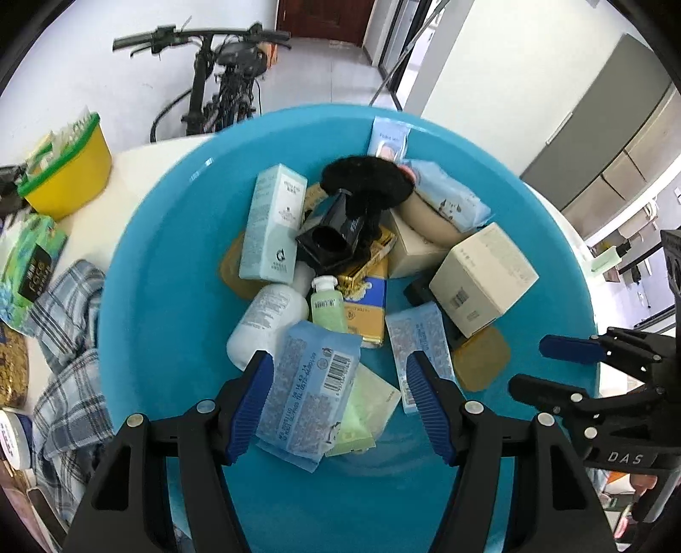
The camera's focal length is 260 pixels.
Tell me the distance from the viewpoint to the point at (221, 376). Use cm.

14.7 cm

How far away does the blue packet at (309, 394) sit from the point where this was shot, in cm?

13.2 cm

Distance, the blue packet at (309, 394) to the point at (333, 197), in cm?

12.1 cm

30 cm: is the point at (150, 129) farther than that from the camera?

yes

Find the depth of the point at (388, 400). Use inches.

6.5 in

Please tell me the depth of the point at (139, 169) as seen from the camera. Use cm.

23.8 cm

